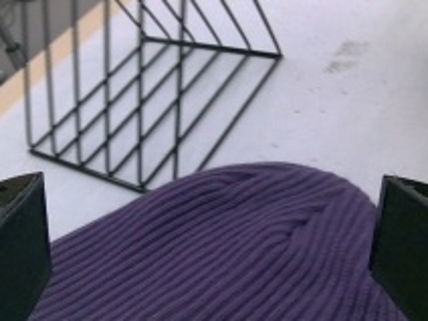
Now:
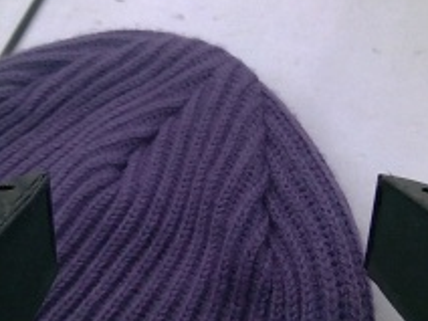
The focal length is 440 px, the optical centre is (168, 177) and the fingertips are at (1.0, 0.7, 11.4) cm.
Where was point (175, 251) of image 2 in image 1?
[319, 283]
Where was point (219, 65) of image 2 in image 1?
[346, 188]
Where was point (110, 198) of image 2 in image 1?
[282, 250]
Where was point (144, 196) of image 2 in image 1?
[302, 253]
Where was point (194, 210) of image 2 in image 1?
[332, 262]
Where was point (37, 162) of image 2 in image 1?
[235, 226]
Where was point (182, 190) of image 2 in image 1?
[325, 251]
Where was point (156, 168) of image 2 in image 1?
[309, 238]
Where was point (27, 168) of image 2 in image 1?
[228, 229]
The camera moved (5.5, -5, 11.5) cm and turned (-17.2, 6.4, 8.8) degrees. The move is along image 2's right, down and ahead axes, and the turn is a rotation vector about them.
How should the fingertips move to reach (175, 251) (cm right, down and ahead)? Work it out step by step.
Same point in image 1: (319, 283)
Lens distortion: small
Without the rotation = (319, 283) rotated by (17.2, -6.4, -8.8) degrees = (267, 129)
Parallax in y = 129 − 251 = -122 px
Pixels from centre = 129 − 177 = -48 px
Depth = (focal length × move down − pixels from centre × move ahead) / parallax = (440 × (-5) − (-48) × 11.5) / (-122) = (-2200 − (-552)) / (-122) = -1648 / (-122) = 13.5 cm
Right of the camera = (x − centre x) × depth / focal length = (175 − 168) × 13.5 / 440 = 0.2 cm
Down from the camera = (y − centre y) × depth / focal length = (251 − 177) × 13.5 / 440 = 2.3 cm
From the fingertips = (right, down, depth) − fingertips = (0.2, 2.3, 13.5) − (1.0, 0.7, 11.4) = (-0.8, 1.6, 2.1) cm
Between the fingers? no
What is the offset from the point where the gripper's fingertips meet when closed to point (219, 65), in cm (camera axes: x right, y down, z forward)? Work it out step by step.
Same point in image 1: (346, 188)
Lens distortion: small
Without the rotation = (346, 188) rotated by (17.2, -6.4, -8.8) degrees = (287, 31)
Parallax in x = 287 − 219 = 68 px
Pixels from centre = 287 − 168 = 119 px
Depth = (focal length × move right − pixels from centre × move ahead) / parallax = (440 × 5.5 − 119 × 11.5) / 68 = (2420 − 1368.5) / 68 = 1051.5 / 68 = 15.5 cm
Right of the camera = (x − centre x) × depth / focal length = (219 − 168) × 15.5 / 440 = 1.8 cm
Down from the camera = (y − centre y) × depth / focal length = (65 − 177) × 15.5 / 440 = -3.9 cm
From the fingertips = (right, down, depth) − fingertips = (1.8, -3.9, 15.5) − (1.0, 0.7, 11.4) = (0.8, -4.6, 4.1) cm
Between the fingers? no
